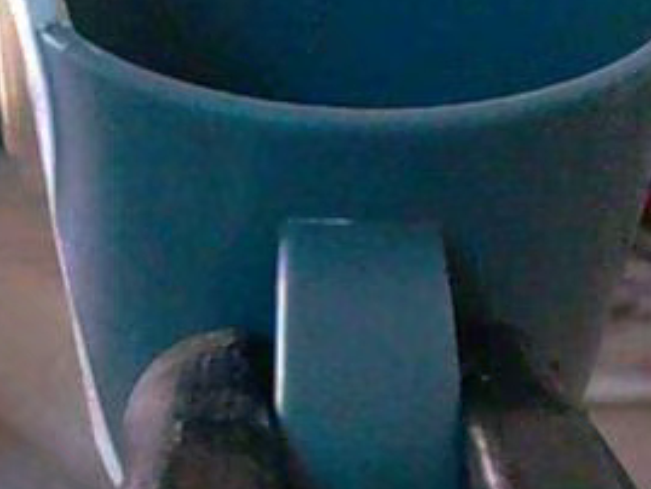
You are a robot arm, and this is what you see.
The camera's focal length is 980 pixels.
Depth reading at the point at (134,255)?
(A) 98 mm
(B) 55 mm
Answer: (A)
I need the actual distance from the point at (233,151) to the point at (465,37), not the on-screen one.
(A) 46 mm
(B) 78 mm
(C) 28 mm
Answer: (B)
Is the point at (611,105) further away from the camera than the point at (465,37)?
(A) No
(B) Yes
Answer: (A)
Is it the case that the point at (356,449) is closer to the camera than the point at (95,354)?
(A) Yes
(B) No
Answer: (A)
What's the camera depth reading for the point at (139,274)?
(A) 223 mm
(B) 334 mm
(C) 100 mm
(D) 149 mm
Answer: (C)
